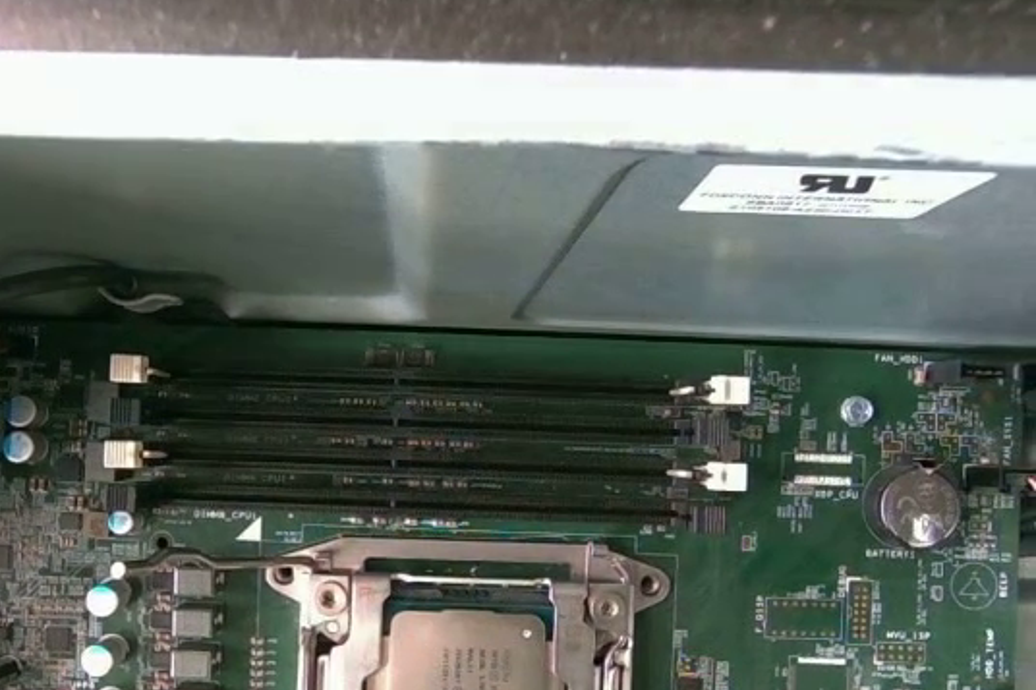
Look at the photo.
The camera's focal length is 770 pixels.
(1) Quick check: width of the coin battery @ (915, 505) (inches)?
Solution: 1 inch
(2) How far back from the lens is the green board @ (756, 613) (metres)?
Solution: 0.20 metres
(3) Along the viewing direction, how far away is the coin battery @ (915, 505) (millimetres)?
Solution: 191 millimetres
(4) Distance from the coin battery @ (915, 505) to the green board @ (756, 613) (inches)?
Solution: 2 inches
